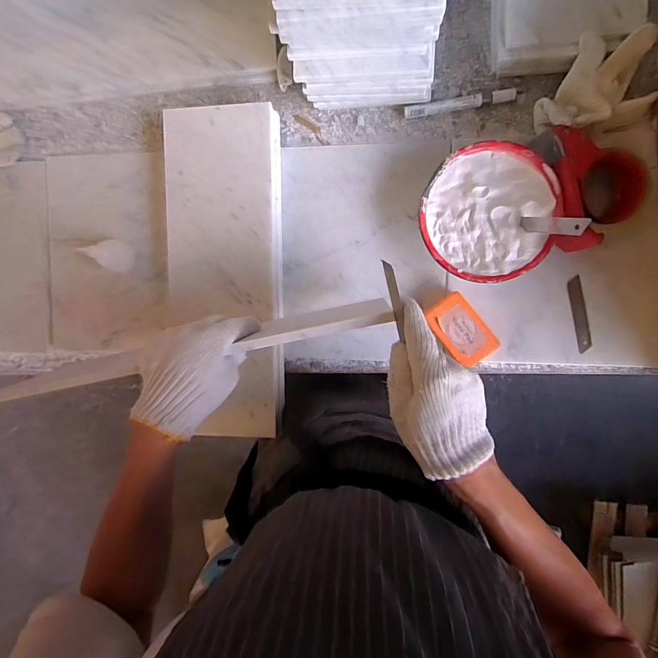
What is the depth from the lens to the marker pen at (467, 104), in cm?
47.8
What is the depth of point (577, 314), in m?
0.48
